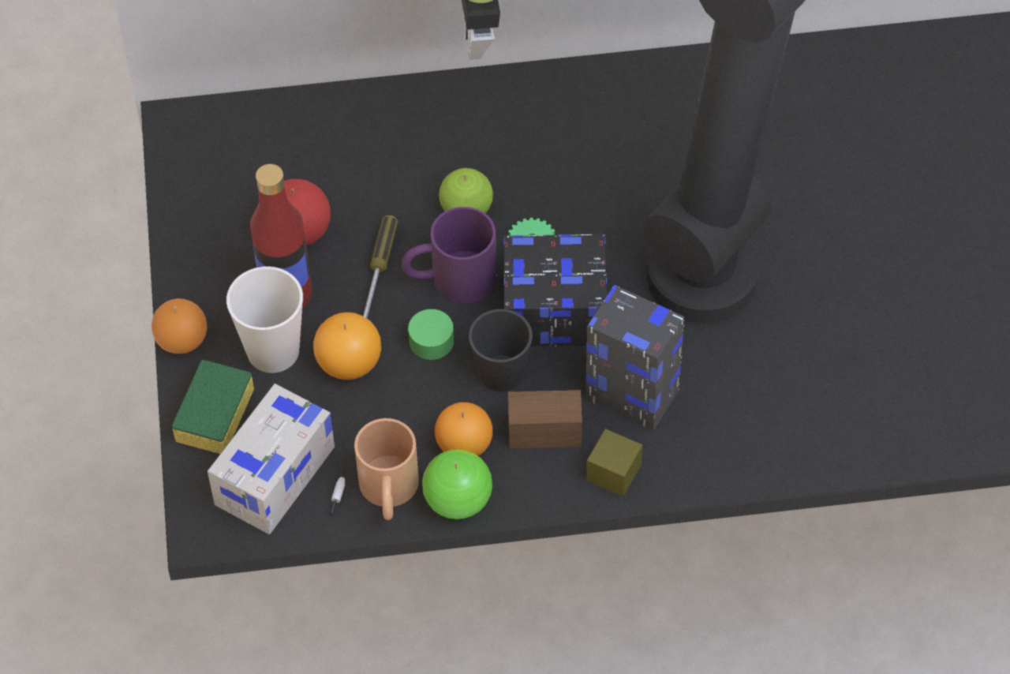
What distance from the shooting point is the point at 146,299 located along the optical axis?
4.185 m

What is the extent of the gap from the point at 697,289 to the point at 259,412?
53.2cm

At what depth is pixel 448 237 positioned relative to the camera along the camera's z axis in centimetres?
316.7

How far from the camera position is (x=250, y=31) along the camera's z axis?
10.841 ft

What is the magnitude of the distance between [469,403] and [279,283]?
260 millimetres

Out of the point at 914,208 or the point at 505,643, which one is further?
the point at 505,643

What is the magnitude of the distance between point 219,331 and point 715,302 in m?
0.578

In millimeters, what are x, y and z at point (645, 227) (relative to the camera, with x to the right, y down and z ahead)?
(160, -125, 3071)

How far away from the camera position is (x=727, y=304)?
3.118 meters

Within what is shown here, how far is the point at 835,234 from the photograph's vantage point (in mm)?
3210

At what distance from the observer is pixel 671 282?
3133 mm

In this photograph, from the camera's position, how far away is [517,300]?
3.069 m

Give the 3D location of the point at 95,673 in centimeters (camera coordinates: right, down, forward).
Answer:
(-58.4, 47.9, 383.5)

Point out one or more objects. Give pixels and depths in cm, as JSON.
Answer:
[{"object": "cylinder", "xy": [431, 334], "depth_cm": 310.6}, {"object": "mug", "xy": [459, 255], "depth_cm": 319.6}]

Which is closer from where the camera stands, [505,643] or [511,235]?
[511,235]

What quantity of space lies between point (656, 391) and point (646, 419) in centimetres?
6.4

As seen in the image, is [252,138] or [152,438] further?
[152,438]

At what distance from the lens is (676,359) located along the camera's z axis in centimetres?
301.8
